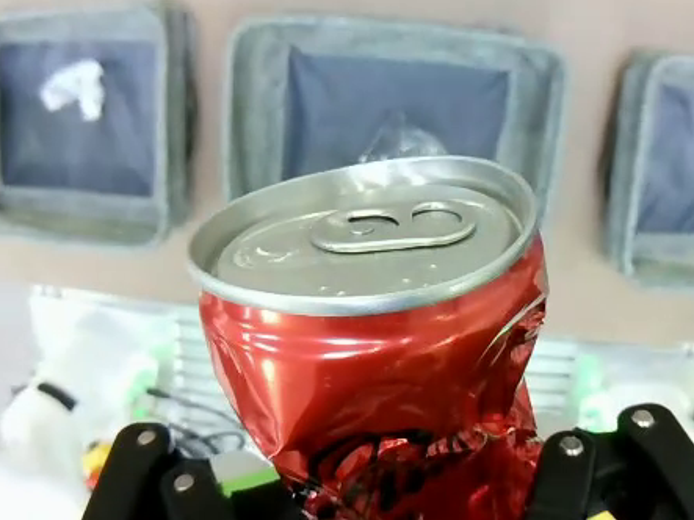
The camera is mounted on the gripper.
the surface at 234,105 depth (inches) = 18.7
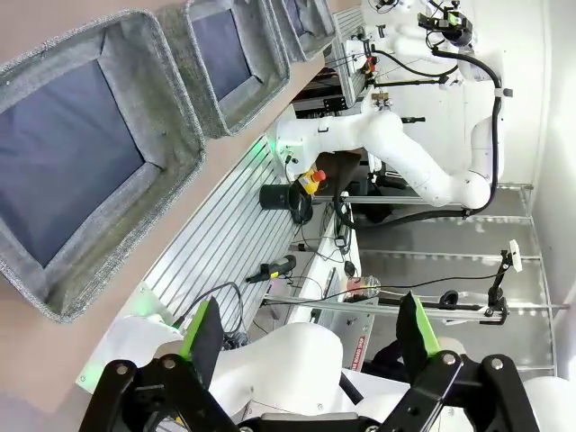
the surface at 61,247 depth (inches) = 11.8
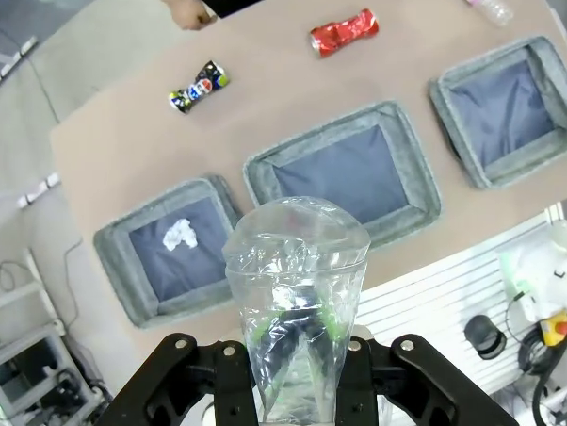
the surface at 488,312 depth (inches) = 29.0
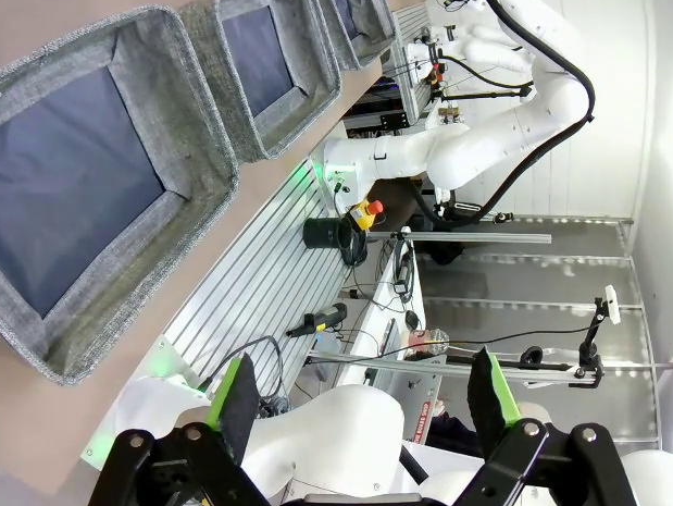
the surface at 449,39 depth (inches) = 80.5
